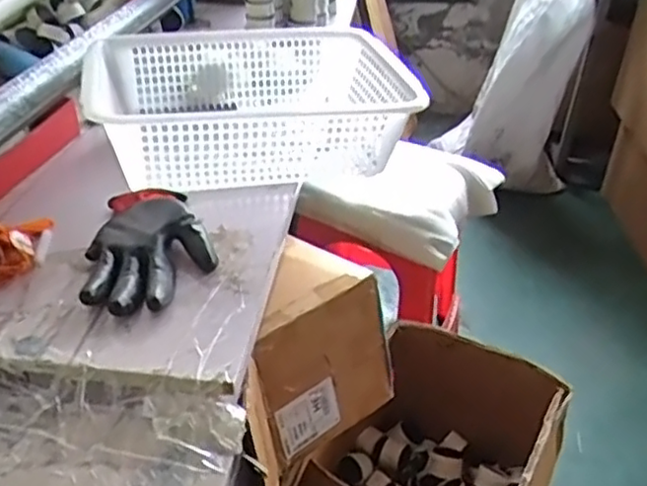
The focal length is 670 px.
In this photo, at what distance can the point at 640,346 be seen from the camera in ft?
5.596

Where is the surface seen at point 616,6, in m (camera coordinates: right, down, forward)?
(0.862, -0.694, 1.972)

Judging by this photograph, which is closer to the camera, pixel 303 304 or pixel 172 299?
pixel 172 299

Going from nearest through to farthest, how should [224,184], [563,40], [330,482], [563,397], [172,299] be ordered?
1. [172,299]
2. [224,184]
3. [330,482]
4. [563,397]
5. [563,40]

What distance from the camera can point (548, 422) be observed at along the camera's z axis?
101.2 cm

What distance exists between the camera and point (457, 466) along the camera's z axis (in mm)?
1168

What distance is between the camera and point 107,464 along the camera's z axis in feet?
1.619

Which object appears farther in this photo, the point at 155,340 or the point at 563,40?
the point at 563,40

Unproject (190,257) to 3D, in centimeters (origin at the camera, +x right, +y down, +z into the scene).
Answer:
(-13.3, 1.4, 67.3)

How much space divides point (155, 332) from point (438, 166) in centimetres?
85.3

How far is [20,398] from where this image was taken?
53.5cm

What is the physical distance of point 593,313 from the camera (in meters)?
1.741

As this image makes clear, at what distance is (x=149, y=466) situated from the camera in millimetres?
492

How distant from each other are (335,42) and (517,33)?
1126mm

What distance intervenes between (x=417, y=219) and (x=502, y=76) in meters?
1.052

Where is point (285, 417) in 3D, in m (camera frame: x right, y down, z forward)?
(-0.048, 0.220, 0.849)

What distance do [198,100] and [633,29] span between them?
4.901 feet

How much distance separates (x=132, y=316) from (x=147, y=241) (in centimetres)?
8.8

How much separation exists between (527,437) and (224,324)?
74.4cm

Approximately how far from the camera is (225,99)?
994 mm

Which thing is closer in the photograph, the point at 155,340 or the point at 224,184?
the point at 155,340

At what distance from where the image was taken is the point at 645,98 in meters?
1.907

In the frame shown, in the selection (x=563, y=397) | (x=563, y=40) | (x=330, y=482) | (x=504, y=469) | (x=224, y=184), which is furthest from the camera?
(x=563, y=40)
